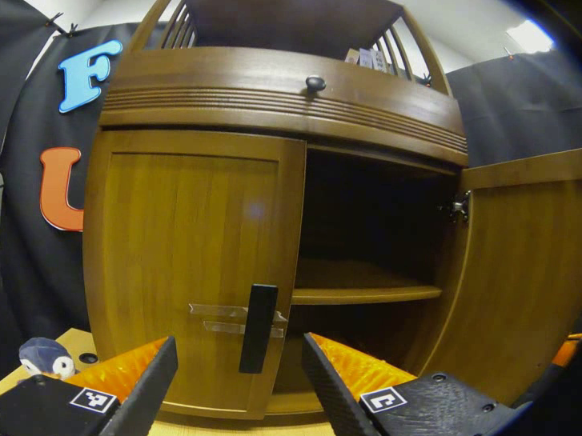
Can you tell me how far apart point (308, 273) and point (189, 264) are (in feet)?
0.729

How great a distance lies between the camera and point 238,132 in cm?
27.5

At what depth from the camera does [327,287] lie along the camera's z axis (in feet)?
1.146

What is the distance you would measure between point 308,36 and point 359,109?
20.32 inches

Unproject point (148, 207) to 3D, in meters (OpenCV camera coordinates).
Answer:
(-0.160, -0.015, 0.257)

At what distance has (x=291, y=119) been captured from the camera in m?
0.277

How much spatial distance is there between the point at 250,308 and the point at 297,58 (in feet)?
1.206

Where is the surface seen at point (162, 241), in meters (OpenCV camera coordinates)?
(-0.146, 0.030, 0.264)

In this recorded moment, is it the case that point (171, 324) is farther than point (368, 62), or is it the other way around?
point (368, 62)

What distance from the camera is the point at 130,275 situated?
25.8 cm

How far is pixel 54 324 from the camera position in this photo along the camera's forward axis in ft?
1.720

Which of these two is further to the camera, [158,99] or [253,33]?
[253,33]

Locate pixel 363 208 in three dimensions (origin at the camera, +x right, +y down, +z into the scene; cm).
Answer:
(18.9, -2.9, 64.3)

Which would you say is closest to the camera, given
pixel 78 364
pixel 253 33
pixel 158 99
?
pixel 158 99

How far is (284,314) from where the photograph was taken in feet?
0.989

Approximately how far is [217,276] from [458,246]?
1.117 feet

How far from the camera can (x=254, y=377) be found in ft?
0.989

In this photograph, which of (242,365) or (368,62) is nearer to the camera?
(242,365)

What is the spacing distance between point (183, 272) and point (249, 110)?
23.0 centimetres

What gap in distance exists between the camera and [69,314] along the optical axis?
0.554m

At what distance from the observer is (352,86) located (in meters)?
0.296

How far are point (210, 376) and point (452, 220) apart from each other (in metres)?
0.444

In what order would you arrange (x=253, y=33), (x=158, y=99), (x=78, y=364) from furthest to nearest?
(x=253, y=33) → (x=78, y=364) → (x=158, y=99)
